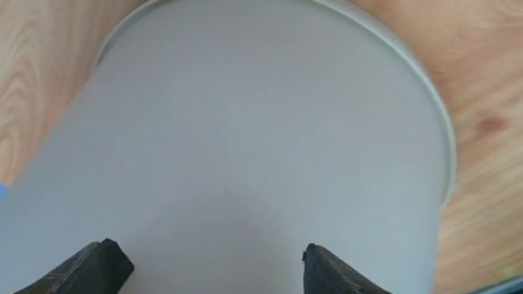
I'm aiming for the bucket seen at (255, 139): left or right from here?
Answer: right
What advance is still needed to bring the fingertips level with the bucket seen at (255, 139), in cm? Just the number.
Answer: 5.4
